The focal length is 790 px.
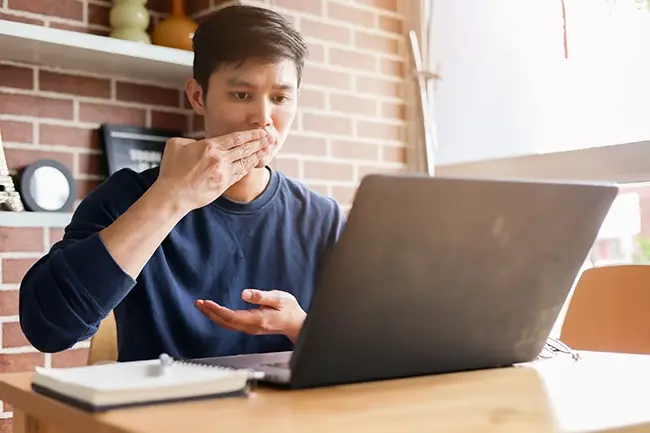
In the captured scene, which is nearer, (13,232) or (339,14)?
(13,232)

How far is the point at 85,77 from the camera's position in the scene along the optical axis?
228 centimetres

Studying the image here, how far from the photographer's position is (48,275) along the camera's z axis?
1070 millimetres

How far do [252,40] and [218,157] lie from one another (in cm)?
29

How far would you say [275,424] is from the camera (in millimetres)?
654

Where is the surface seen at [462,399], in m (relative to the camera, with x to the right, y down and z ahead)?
(0.13, 0.18, 0.77)

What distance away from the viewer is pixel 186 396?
29.5 inches

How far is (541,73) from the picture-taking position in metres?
2.36

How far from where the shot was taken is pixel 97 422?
68 cm

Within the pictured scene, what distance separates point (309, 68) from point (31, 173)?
34.3 inches

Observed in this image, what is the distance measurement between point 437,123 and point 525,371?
173 cm

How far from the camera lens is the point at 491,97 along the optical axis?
248cm

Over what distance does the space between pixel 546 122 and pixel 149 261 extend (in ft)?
4.67

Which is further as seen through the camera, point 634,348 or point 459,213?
point 634,348

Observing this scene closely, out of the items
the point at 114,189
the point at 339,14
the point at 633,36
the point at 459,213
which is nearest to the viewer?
the point at 459,213

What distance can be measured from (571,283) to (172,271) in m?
0.72

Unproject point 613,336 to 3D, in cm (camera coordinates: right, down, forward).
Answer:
(56, 23, 153)

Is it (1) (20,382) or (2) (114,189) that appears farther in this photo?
(2) (114,189)

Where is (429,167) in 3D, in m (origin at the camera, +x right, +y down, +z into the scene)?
(0.31, -0.14, 2.30)

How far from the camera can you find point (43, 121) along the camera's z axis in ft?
7.22

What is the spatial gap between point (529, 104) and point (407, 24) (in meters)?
0.54

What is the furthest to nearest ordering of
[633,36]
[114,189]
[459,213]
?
[633,36] > [114,189] > [459,213]

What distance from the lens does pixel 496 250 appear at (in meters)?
0.83
